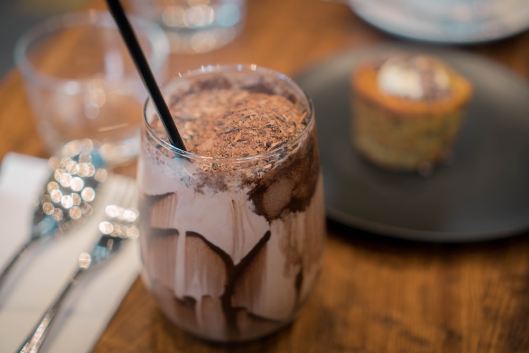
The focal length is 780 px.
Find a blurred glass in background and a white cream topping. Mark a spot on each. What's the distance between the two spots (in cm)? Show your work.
Blurred glass in background: at (88, 80), depth ~ 52.6 cm
White cream topping: at (413, 78), depth ~ 47.7 cm
Gap in the image plane ~ 20.9 cm
Depth gap = 52.6 - 47.7 = 4.9 cm
Total distance = sqrt(gap in the image plane**2 + depth gap**2) = sqrt(20.9**2 + 4.9**2) = 21.5 cm
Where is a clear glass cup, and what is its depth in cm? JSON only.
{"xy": [230, 209], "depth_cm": 30.6}
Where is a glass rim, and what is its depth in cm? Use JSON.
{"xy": [233, 69], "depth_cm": 35.0}
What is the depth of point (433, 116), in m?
0.469
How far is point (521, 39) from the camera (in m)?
0.584
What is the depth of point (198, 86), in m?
0.346
